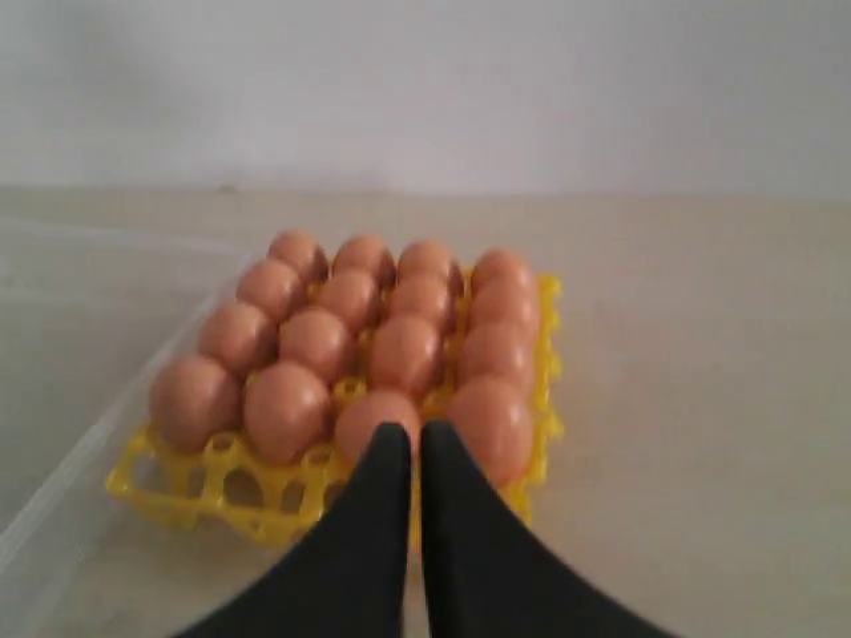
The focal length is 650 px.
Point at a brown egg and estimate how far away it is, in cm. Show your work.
Location: (193, 399)
Endpoints: (170, 363), (214, 434)
Span in pixels = √((214 − 170)² + (434 − 363)²) = 84 px
Actual span ≈ 4.3 cm
Depth = focal length × actual span / span in pixels = 650 × 4.3 / 84 = 33.3 cm
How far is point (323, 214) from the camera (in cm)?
64.2
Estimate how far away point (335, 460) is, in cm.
30.8
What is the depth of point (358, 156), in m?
0.658
